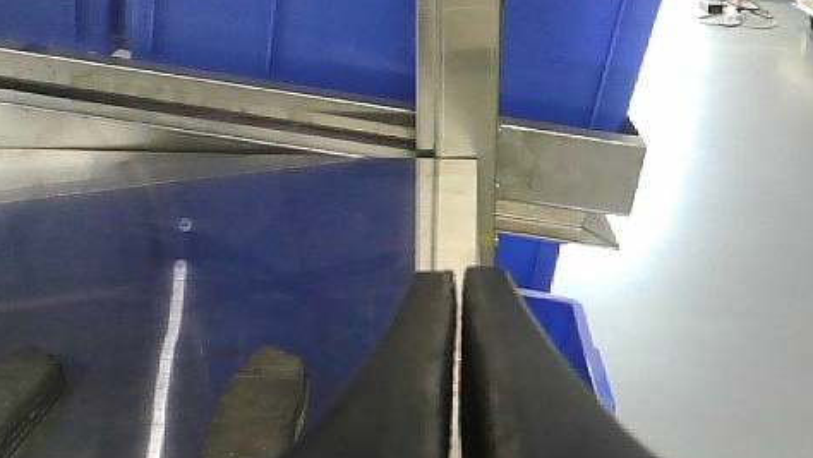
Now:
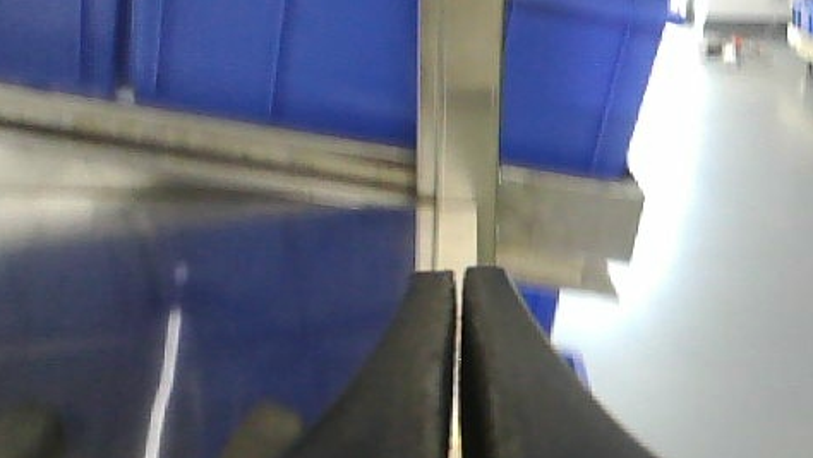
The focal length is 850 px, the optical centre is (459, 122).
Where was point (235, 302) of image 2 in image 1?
[236, 255]
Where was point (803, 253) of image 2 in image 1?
[803, 211]
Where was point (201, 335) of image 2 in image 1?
[205, 284]
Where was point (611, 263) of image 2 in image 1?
[611, 213]
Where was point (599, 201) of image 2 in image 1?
[600, 152]
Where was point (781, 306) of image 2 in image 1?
[780, 263]
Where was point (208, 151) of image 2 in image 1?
[207, 109]
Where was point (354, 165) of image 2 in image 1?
[353, 122]
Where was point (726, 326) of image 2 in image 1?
[726, 284]
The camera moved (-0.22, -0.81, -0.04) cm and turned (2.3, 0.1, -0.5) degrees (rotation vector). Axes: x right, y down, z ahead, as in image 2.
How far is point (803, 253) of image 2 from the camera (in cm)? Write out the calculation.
In image 1: (803, 211)
Lens distortion: small
With the camera's turn undone = (803, 211) rotated by (-2.3, -0.1, 0.5) degrees = (802, 249)
Parallax in y = 249 − 253 = -4 px, too small to triangulate
Depth by eye ≈ 253.7 cm
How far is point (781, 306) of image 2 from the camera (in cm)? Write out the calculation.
In image 1: (780, 263)
Lens distortion: small
With the camera's turn undone = (780, 263) rotated by (-2.3, -0.1, 0.5) degrees = (779, 301)
Parallax in y = 301 − 306 = -5 px, too small to triangulate
Depth by eye ≈ 223.7 cm
